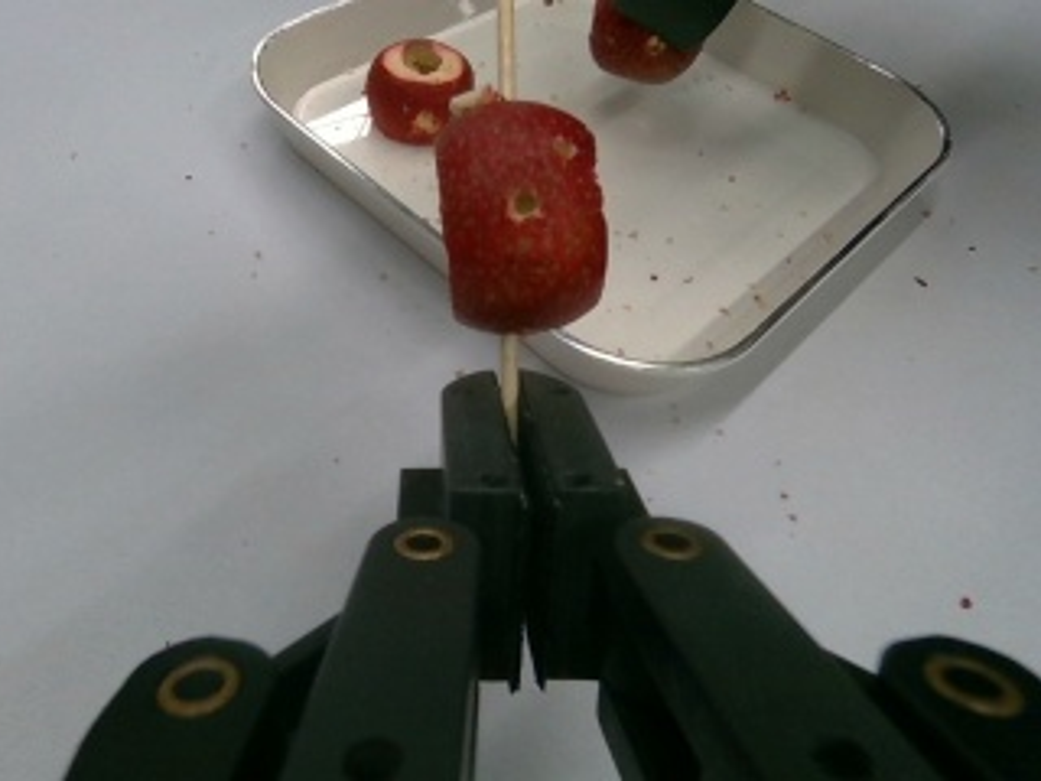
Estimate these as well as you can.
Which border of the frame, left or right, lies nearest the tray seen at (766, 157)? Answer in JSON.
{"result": "right"}
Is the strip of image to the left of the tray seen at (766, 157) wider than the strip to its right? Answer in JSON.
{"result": "yes"}
